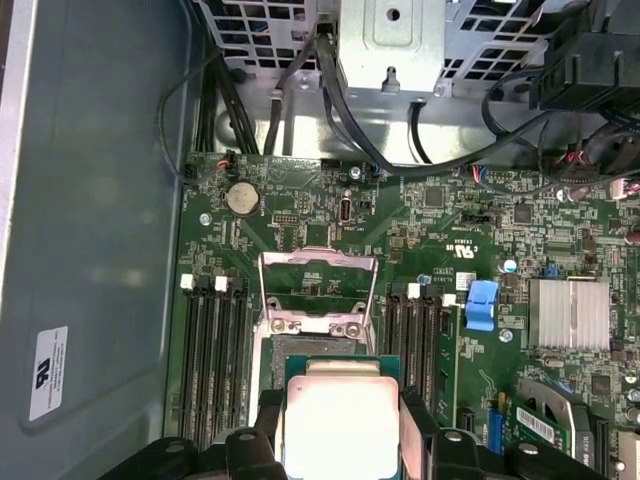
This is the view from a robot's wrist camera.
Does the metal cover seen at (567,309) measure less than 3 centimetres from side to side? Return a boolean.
False
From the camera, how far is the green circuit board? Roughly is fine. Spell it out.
Twenty-five centimetres.
